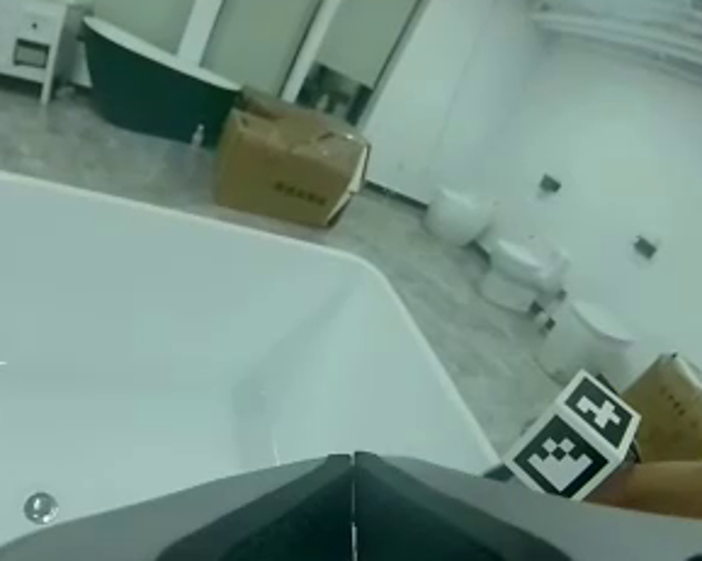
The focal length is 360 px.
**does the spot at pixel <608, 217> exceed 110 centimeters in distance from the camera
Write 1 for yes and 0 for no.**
1

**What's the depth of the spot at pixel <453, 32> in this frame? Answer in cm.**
It's roughly 322 centimeters from the lens.

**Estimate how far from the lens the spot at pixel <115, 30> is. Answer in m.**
2.18 meters, roughly.

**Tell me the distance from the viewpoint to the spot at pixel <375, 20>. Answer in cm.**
I'd estimate 307 centimeters.

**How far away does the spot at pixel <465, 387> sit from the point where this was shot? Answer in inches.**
About 70 inches.

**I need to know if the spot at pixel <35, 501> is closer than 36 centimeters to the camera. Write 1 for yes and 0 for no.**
0

